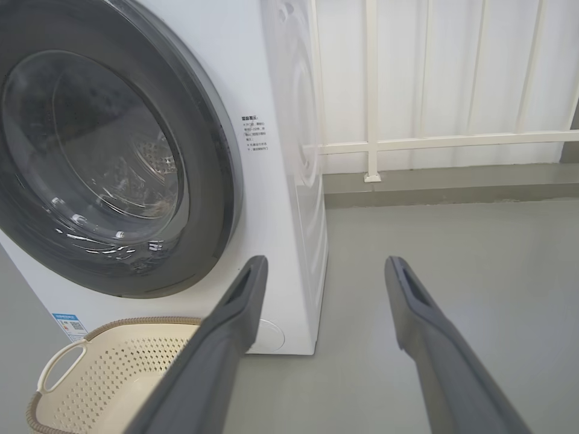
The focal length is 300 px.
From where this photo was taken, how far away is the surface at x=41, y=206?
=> ~0.483 m
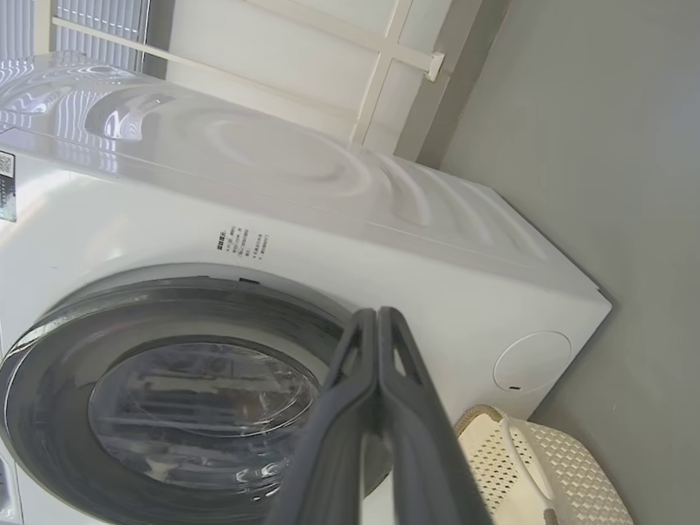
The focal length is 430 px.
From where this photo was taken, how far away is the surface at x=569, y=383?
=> ~0.529 m
